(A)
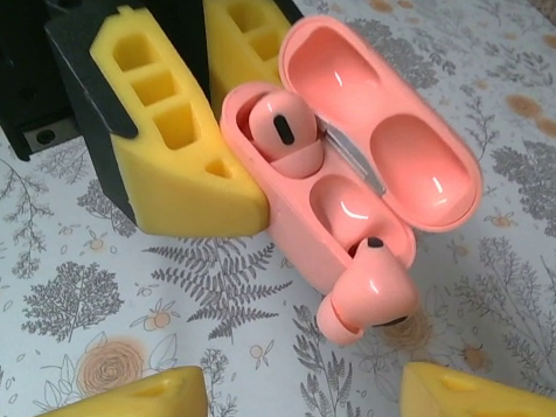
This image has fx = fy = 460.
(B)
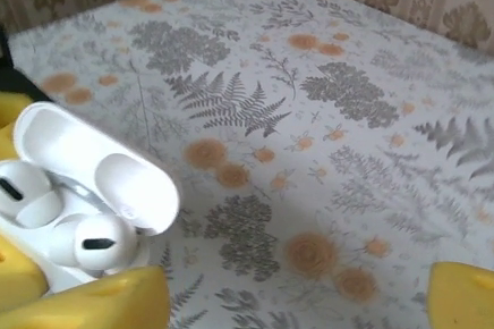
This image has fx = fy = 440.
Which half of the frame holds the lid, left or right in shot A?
right

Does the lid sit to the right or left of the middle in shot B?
left

